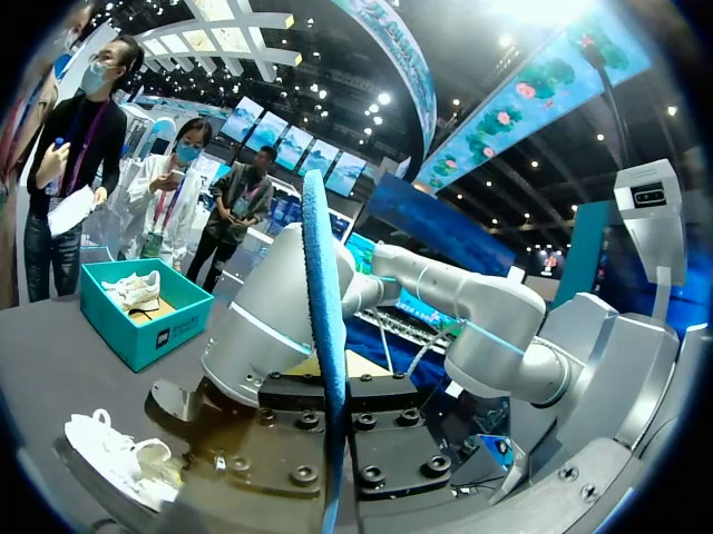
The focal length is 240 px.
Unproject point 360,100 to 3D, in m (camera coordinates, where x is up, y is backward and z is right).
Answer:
(3.678, -4.292, 0.258)

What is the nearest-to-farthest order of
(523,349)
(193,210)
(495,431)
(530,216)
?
(523,349)
(193,210)
(495,431)
(530,216)

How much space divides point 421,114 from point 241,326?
4707mm

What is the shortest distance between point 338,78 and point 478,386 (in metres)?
5.562

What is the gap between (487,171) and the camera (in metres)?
4.630

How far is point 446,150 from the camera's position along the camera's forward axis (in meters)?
4.356

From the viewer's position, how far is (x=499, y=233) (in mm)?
6045

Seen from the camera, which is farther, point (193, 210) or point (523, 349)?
point (193, 210)

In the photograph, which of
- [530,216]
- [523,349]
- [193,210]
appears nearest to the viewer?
[523,349]

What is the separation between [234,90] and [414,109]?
5.165m

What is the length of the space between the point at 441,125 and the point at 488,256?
137.57 inches

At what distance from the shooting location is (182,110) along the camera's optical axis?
379.0cm

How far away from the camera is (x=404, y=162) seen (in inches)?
221.94

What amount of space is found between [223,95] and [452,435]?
9.141 metres

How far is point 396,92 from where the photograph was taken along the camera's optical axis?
3597 millimetres

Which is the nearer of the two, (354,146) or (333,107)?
(333,107)

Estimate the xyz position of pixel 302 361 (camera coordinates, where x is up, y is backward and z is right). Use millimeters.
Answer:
(-92, -215, -45)

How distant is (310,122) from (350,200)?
2.649 meters

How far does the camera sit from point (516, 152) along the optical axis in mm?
3571

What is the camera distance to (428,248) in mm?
2338

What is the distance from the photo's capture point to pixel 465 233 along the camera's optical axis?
2.306m

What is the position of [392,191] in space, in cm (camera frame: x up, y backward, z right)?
(73.9, -223.0, 43.5)
